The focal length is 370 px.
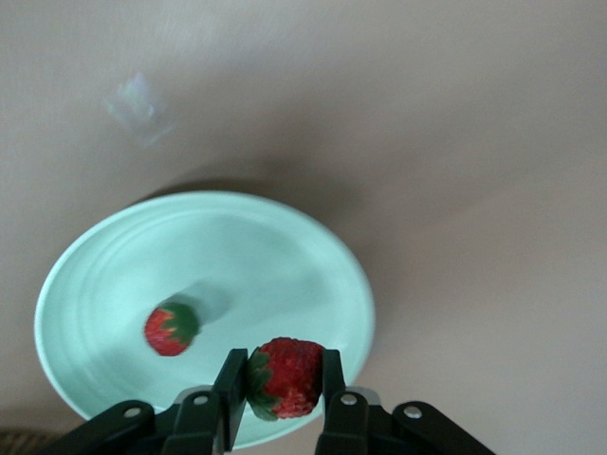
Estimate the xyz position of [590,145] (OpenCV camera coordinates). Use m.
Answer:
(0.191, -0.058, 0.245)

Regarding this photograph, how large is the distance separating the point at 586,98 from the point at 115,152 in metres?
0.287

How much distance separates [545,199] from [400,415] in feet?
0.718

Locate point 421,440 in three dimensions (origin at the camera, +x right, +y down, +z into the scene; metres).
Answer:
(0.031, 0.055, 0.097)

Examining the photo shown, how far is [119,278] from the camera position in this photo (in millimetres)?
224

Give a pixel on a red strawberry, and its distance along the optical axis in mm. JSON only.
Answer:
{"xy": [289, 374], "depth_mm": 146}

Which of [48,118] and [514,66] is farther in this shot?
[514,66]

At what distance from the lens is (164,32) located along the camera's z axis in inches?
7.17

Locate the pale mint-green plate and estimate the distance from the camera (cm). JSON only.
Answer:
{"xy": [237, 247], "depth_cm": 22.9}

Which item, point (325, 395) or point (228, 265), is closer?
point (325, 395)

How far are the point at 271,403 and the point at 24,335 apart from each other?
194 mm

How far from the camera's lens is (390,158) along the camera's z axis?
0.745 feet

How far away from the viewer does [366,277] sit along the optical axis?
0.260m

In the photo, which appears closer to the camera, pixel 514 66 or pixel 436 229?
pixel 514 66

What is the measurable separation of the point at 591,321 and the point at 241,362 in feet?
1.044

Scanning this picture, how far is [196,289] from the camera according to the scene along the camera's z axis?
0.237m

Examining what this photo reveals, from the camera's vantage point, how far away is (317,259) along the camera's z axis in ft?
0.766

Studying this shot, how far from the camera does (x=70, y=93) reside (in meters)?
0.186

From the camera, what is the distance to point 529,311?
0.297 m
